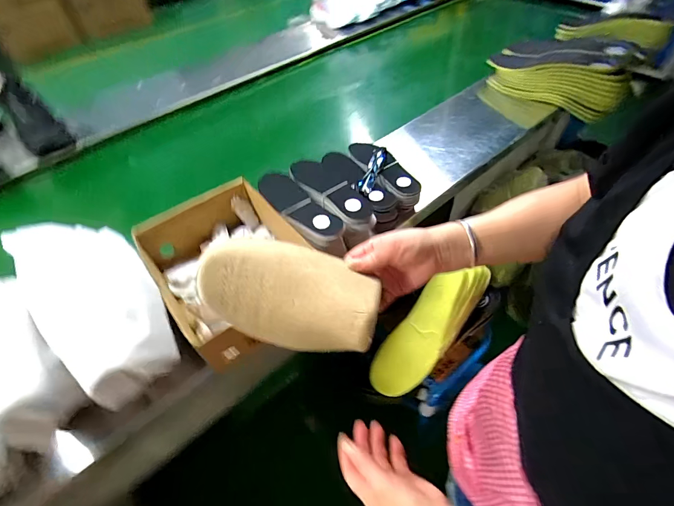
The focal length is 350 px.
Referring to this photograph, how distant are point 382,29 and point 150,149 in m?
0.991

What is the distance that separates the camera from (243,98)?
3.553 ft

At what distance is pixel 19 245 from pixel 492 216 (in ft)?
1.903

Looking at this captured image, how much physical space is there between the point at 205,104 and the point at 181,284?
708 millimetres

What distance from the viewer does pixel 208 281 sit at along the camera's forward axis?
339 millimetres

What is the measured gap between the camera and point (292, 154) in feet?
3.913

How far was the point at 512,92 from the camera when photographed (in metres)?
0.958

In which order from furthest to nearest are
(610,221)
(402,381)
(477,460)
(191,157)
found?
(191,157) → (402,381) → (477,460) → (610,221)

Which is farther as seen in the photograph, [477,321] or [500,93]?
[500,93]

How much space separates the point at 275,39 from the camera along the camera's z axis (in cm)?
139.9

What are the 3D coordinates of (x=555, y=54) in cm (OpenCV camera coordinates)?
(56.9, -51.6, 90.6)

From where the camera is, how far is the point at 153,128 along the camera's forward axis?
1.037 metres

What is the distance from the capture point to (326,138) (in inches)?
46.93

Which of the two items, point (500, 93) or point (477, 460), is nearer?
point (477, 460)

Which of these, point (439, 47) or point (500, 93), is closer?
point (500, 93)

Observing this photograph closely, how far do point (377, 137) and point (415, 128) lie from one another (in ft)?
1.275

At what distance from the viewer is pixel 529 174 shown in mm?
1413

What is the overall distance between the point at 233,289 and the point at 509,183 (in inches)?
52.30

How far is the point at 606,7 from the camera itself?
1.257 metres

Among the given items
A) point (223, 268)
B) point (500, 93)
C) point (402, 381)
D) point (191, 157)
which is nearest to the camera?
point (223, 268)

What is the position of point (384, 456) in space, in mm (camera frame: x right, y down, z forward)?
(54, 231, 396)

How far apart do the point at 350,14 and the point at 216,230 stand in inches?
52.57

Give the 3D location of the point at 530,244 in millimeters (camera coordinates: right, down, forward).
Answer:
(214, -10, 385)
